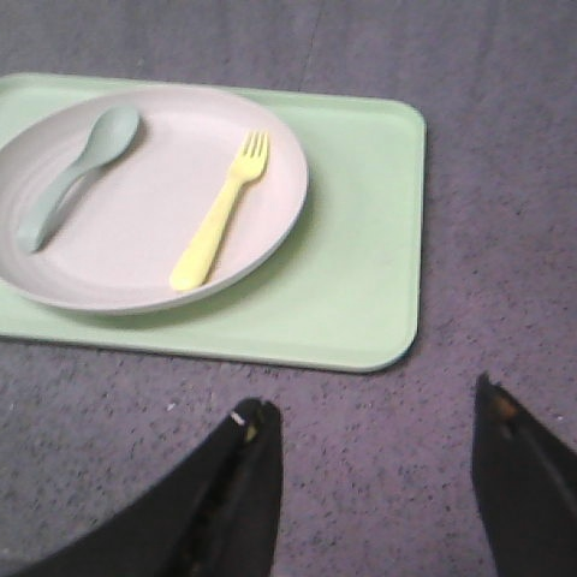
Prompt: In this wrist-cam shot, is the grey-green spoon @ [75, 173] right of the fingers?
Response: No

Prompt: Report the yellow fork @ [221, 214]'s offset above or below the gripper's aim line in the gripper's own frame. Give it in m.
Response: Down: 0.035 meters

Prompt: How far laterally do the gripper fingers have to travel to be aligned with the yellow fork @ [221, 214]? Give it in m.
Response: Left: 0.103 meters

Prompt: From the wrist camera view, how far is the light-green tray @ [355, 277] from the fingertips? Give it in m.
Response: 0.278 meters

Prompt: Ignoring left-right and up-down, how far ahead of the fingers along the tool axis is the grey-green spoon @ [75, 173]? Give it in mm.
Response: 325 millimeters

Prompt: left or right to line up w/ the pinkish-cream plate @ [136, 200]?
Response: Left

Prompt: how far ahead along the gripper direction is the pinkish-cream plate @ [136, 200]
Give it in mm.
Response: 323 millimeters

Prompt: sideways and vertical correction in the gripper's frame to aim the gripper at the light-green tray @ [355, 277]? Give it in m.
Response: Left: 0.009 meters, then down: 0.069 meters

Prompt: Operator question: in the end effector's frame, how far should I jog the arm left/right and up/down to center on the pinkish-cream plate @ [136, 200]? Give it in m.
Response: Left: 0.168 meters, then down: 0.030 meters

